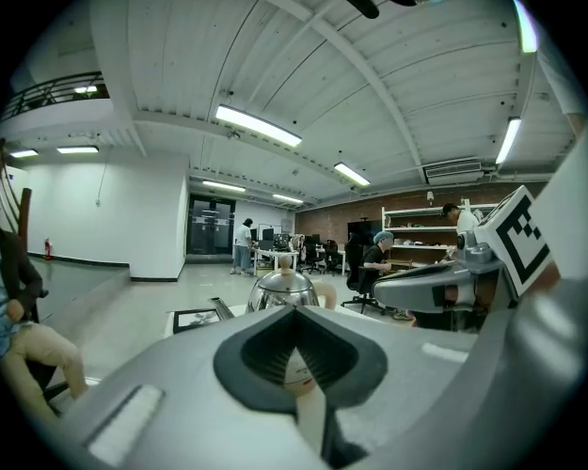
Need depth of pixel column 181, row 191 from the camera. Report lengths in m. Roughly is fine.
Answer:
2.57 m
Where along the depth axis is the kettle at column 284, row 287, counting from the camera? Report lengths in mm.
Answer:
210 mm
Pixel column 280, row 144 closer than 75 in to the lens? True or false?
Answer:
false
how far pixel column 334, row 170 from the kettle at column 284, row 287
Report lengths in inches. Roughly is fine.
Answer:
150 in
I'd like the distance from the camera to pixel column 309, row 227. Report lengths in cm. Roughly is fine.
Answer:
591 cm
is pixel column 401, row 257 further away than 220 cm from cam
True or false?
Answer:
true
